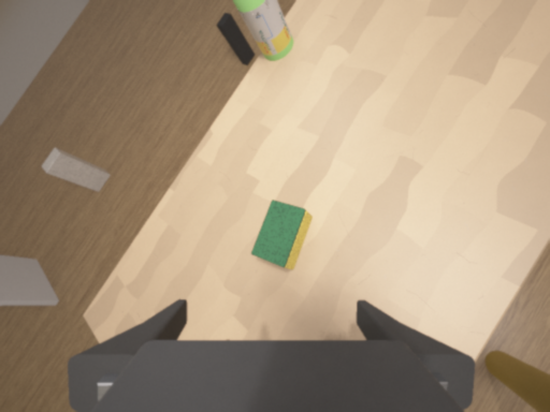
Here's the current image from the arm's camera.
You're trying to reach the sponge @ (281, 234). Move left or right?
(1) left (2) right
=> 2
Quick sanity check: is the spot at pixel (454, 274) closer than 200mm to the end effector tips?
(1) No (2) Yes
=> 1
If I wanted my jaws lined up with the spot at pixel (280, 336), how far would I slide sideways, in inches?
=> right: 0.6in
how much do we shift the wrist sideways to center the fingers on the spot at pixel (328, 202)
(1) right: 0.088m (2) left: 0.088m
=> 1
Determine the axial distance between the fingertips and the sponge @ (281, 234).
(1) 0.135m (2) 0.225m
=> 2
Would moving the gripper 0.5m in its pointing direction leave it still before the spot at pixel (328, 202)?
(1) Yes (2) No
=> 2
